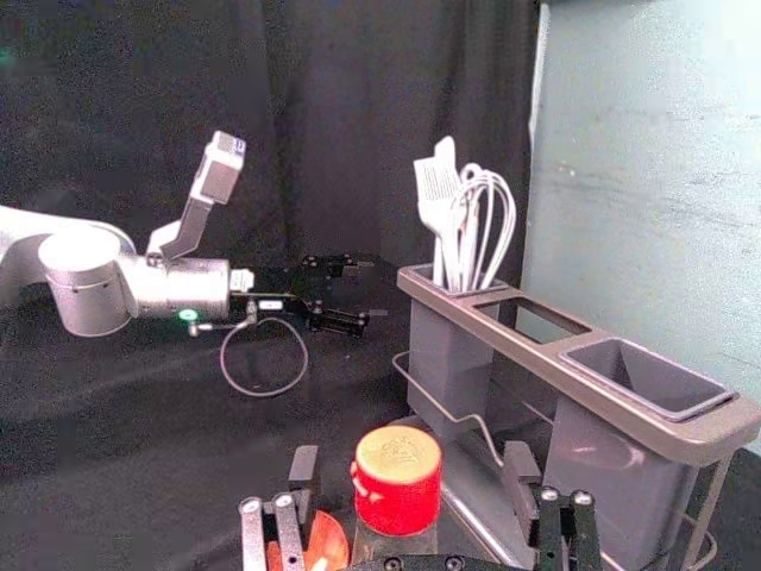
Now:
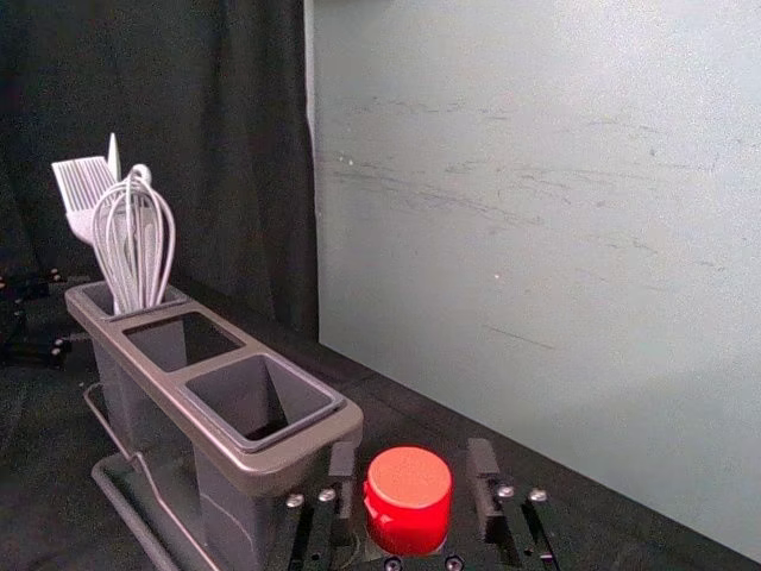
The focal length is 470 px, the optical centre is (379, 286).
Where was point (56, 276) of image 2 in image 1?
[349, 260]
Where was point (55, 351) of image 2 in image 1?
[360, 322]
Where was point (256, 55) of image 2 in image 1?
[488, 68]
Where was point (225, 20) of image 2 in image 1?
[464, 37]
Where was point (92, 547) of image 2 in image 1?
hidden
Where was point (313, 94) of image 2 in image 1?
[537, 105]
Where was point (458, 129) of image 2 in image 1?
[714, 138]
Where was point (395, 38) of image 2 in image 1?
[644, 45]
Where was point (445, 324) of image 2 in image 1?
[668, 347]
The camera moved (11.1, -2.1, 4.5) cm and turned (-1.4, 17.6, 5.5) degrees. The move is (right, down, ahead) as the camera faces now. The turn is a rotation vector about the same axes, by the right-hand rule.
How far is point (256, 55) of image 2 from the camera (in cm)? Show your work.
Match in image 1: (488, 68)
Lens distortion: small
Corrected for the turn = (488, 68) rotated by (1.4, -17.6, -5.5) degrees = (321, 55)
Disparity in x = 321 − 256 = 65 px
Pixels from centre = 321 − 379 = -58 px
Depth = (focal length × move right − pixels from centre × move ahead) ÷ disparity = (470 × 11.1 − (-58) × 4.5) ÷ 65 = (5217 − (-261)) ÷ 65 = 5478 ÷ 65 = 84.3 cm
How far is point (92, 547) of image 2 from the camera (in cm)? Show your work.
Match in image 1: hidden, so can't triangulate
Estimated depth ≈ 31.5 cm
